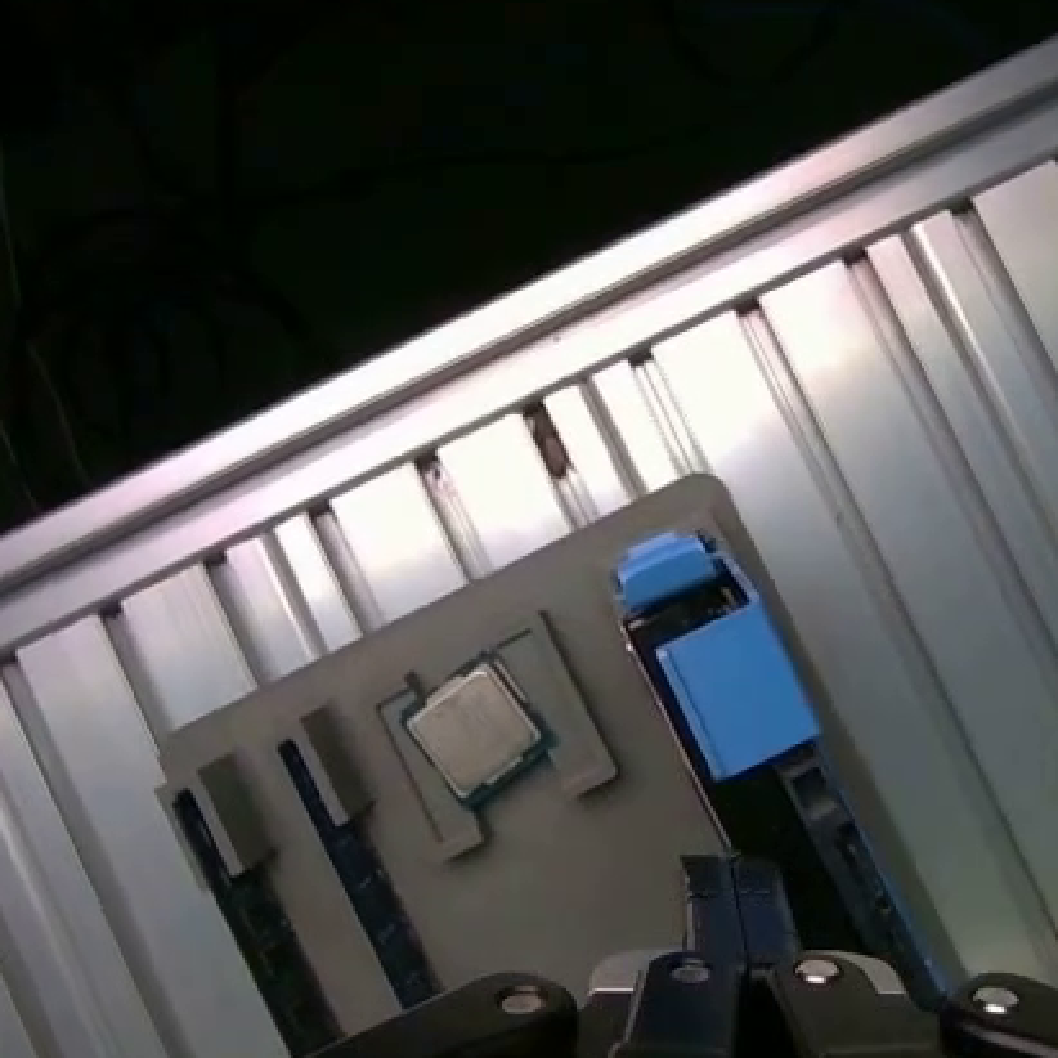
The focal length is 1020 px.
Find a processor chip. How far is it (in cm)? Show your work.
Location: (472, 727)
Edge pixels: (443, 686), (509, 775)
Apparent size = √((509 − 443)² + (775 − 686)²) = 111 px
Real size ≈ 3.5 cm
Depth = focal length × real size ÷ apparent size = 1020 × 3.5 ÷ 111 = 32.2 cm
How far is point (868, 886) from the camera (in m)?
0.183
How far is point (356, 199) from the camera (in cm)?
114.6
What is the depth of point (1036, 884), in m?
0.335
